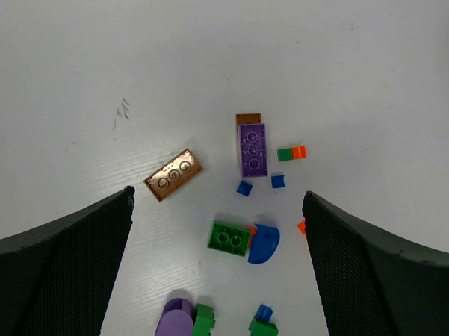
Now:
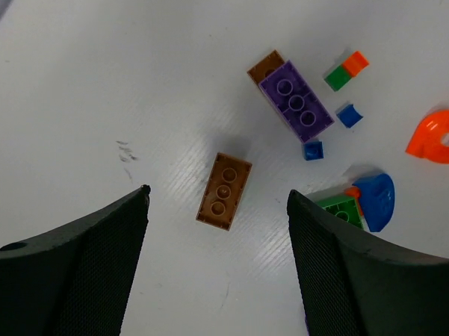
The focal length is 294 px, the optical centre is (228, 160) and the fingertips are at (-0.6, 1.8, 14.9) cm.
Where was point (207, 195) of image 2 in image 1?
[161, 171]
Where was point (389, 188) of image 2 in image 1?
[275, 240]
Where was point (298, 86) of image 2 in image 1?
[260, 142]
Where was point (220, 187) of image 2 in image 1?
[173, 171]
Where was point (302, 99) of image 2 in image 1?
[257, 150]
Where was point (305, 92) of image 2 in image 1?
[261, 148]
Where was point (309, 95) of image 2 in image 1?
[263, 151]
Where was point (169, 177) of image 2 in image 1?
[141, 145]
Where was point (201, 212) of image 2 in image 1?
[149, 179]
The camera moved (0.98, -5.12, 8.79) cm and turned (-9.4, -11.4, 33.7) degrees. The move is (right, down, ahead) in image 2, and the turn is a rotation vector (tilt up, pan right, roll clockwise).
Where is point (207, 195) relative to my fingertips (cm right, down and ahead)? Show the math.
Match in image 1: (161, 171)
Lens distortion: small
Without the rotation = (161, 171) rotated by (9.4, 11.4, -33.7) degrees = (221, 144)
Disparity in y = 144 − 195 = -51 px
Pixels from centre = 144 − 160 = -16 px
Depth = (focal length × move down − pixels from centre × move ahead) ÷ disparity = (294 × (-5.12) − (-16) × 8.79) ÷ (-51) = (-1505.28 − (-140.64)) ÷ (-51) = -1364.64 ÷ (-51) = 26.8 cm
Right of the camera = (x − centre x) × depth ÷ focal length = (207 − 228) × 26.8 ÷ 294 = -1.9 cm
Down from the camera = (y − centre y) × depth ÷ focal length = (195 − 160) × 26.8 ÷ 294 = 3.2 cm
From the fingertips = (right, down, depth) − fingertips = (-1.9, 3.2, 26.8) − (-0.6, 1.8, 14.9) = (-1.3, 1.4, 11.9) cm
Between the fingers? no
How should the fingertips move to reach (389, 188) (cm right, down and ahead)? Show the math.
Match in image 1: (275, 240)
Lens distortion: small
Without the rotation = (275, 240) rotated by (9.4, 11.4, -33.7) degrees = (358, 138)
Disparity in y = 138 − 188 = -50 px
Pixels from centre = 138 − 160 = -22 px
Depth = (focal length × move down − pixels from centre × move ahead) ÷ disparity = (294 × (-5.12) − (-22) × 8.79) ÷ (-50) = (-1505.28 − (-193.38)) ÷ (-50) = -1311.9 ÷ (-50) = 26.2 cm
Right of the camera ≈ 14.6 cm
Down from the camera ≈ 2.6 cm
From the fingertips = (right, down, depth) − fingertips = (14.6, 2.6, 26.2) − (-0.6, 1.8, 14.9) = (15.2, 0.8, 11.3) cm
Between the fingers? no
